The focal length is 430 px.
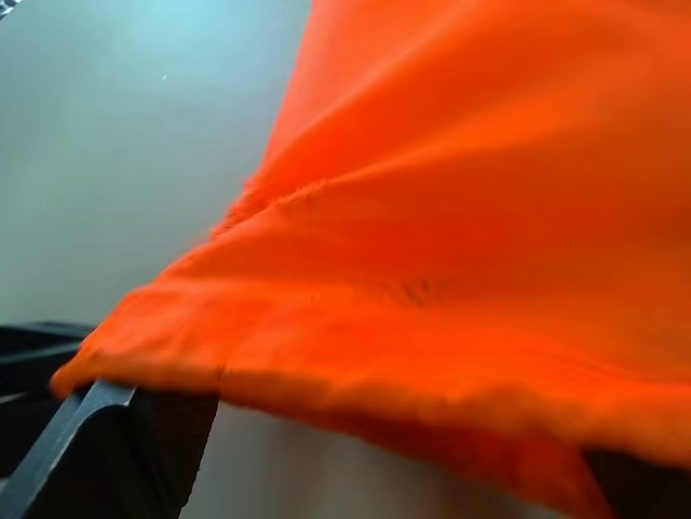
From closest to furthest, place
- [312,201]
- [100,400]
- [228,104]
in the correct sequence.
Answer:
[100,400], [312,201], [228,104]

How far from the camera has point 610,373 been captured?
2.76 inches

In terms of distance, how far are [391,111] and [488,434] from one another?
0.290 feet

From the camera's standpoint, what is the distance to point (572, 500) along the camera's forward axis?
0.07 meters

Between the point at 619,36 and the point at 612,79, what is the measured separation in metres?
0.02

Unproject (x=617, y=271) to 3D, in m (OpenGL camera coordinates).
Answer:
(0.061, -0.003, -0.094)

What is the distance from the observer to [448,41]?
128mm

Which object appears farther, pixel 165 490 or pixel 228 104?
pixel 228 104

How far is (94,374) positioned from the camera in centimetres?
6.2

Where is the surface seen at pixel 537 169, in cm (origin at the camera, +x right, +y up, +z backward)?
(4.8, 2.2, -10.4)

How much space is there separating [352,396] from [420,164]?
0.200 feet

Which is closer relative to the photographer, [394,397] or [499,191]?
[394,397]

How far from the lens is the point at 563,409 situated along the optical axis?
6.1cm

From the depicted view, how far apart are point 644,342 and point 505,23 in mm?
98

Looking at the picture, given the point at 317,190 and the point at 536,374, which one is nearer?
the point at 536,374

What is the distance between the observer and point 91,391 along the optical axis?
0.06 metres

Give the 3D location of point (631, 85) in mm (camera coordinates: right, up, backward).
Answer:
(79, 47, -115)

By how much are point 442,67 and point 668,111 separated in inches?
2.38

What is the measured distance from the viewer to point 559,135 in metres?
0.11

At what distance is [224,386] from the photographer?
63 millimetres

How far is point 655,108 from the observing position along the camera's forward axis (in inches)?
4.36

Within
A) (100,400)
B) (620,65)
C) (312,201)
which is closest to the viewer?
(100,400)
